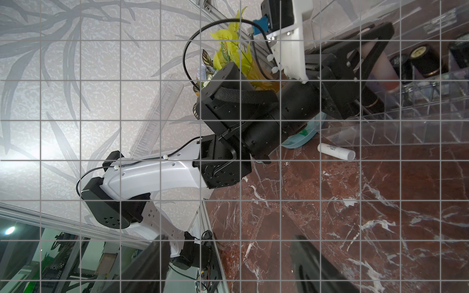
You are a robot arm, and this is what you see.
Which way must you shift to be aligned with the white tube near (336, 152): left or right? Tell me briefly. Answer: For the white tube near (336, 152), it's right.
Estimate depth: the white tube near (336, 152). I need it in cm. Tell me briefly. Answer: It's about 30.3 cm away.
